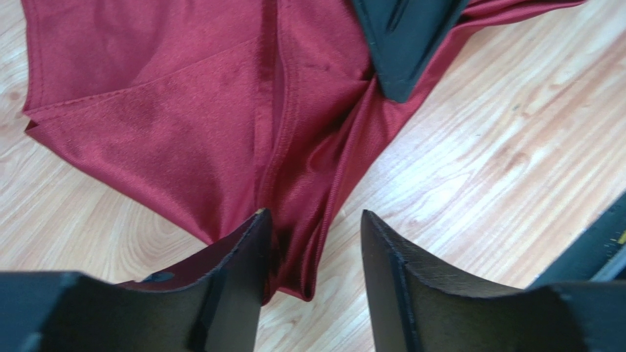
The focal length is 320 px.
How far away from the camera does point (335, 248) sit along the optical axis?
0.592 feet

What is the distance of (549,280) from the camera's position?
18.5 cm

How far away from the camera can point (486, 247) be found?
0.600ft

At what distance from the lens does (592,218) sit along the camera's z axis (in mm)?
185

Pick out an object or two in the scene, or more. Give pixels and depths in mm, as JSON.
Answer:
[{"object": "napkin", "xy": [220, 124], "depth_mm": 177}]

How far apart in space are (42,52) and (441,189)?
0.239 metres

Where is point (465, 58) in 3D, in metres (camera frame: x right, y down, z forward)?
(0.087, -0.071, 0.185)

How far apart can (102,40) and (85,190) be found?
0.281 ft

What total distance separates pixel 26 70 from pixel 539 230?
1.011ft

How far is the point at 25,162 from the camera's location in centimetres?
17.6

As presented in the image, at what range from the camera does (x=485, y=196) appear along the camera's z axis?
0.184m

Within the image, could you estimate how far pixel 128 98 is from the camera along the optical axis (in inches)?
6.95

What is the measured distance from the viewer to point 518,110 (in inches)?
7.30

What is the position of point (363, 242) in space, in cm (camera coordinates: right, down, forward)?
(2.0, 2.8, 13.9)

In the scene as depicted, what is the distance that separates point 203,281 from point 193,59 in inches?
5.80
